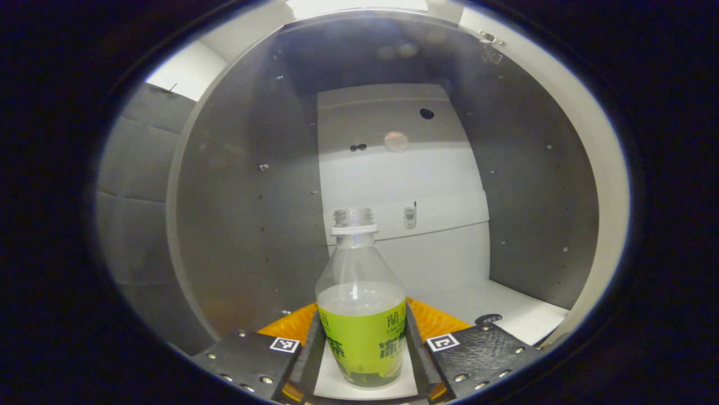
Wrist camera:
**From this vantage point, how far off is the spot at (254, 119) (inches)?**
5.7 inches.

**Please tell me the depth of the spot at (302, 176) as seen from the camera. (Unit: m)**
0.277 metres.

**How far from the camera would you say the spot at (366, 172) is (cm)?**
36.5 centimetres.

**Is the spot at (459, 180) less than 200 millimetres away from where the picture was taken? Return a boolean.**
False

